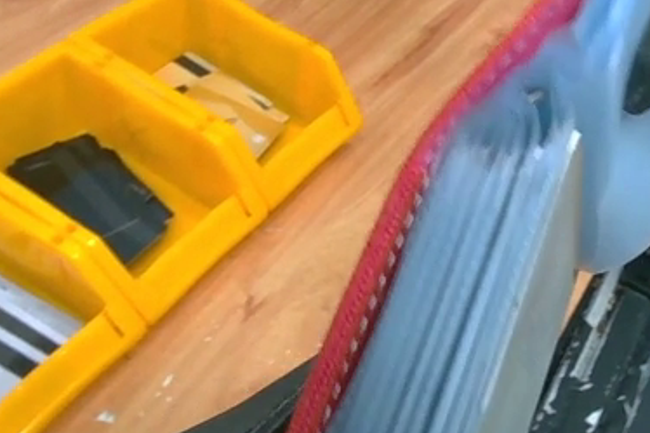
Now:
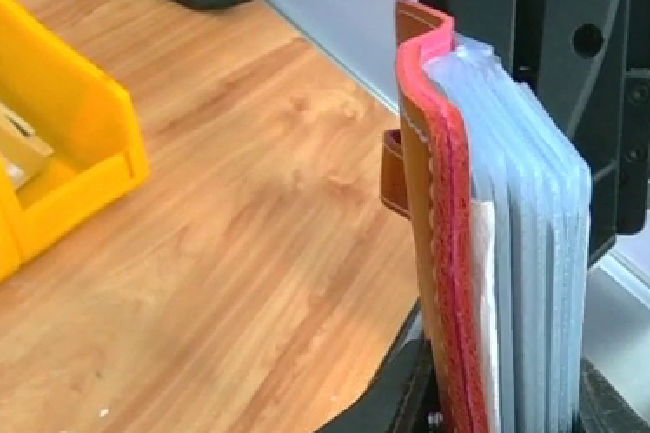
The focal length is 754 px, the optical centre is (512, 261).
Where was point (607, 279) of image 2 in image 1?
out of view
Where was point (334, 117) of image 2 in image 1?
hidden
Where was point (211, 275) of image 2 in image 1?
hidden
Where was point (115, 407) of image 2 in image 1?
hidden
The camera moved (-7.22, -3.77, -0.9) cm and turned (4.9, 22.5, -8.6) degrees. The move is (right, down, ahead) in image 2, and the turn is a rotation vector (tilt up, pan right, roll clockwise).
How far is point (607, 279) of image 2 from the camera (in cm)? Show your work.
Same point in image 1: out of view, so can't triangulate
Estimated depth ~ 95.0 cm
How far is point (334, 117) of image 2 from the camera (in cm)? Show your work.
Same point in image 1: hidden, so can't triangulate
Estimated depth ~ 77.7 cm
